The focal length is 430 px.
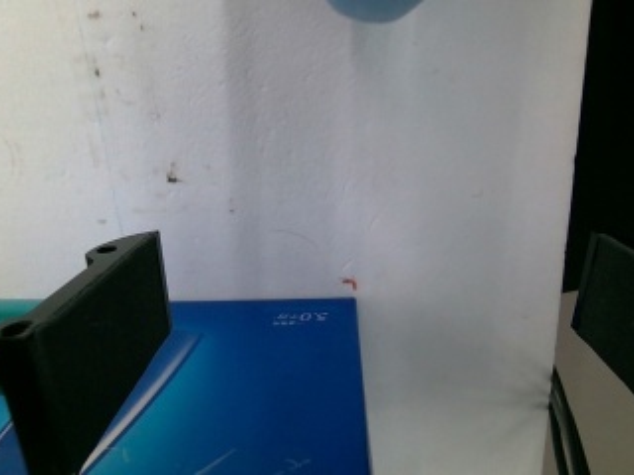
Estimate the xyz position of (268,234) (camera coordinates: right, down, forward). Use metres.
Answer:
(-0.032, -0.002, 0.288)

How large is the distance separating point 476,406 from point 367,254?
14.7 cm

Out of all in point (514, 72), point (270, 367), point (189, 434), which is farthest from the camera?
point (514, 72)

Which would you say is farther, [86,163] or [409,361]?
[409,361]

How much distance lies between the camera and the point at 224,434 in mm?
175

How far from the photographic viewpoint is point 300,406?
18.9cm

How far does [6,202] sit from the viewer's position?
0.955 ft

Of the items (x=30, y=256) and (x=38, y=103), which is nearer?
(x=38, y=103)

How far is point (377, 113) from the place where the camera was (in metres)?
0.26

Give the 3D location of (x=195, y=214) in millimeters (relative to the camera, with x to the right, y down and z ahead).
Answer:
(-80, -15, 287)

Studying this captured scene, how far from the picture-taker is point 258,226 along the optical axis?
0.942ft

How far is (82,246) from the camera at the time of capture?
29.7 cm

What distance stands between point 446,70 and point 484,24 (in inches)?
1.28

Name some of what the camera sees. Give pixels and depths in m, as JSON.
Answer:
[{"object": "blue box", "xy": [250, 394], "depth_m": 0.199}]

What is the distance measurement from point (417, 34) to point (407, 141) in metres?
0.06

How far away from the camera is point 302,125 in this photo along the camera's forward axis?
0.879 feet

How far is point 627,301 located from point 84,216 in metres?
0.30

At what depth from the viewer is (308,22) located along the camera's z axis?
251 millimetres
